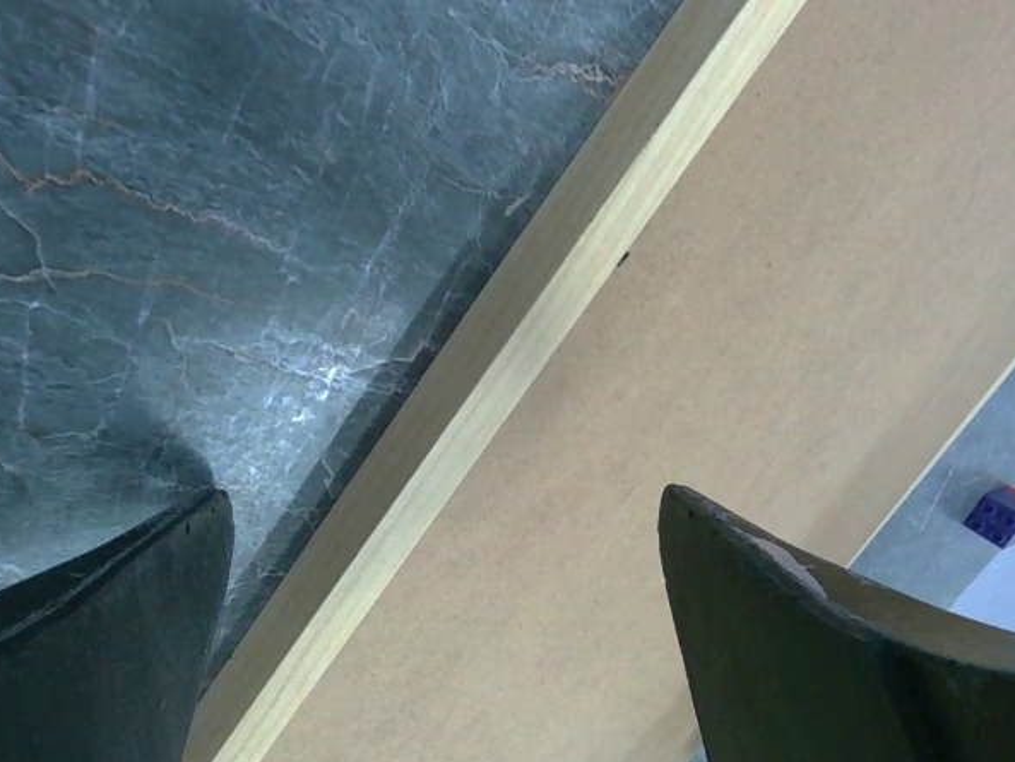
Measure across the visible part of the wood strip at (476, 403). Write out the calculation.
Real span ≈ 2.1 cm
Endpoints: (428, 368), (503, 422)
Span in the image = √((503 - 428)² + (422 - 368)²) = 92 px
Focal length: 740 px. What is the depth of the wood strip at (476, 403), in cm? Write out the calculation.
Distance = focal length · real span / span in the image = 740 · 2.1 / 92 = 16.9 cm
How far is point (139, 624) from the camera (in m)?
0.104
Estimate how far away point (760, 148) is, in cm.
18.2
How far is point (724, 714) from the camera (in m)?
0.113
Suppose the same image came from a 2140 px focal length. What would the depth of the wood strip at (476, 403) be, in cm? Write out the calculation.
Distance = focal length · real span / span in the image = 2140 · 2.1 / 92 = 48.8 cm
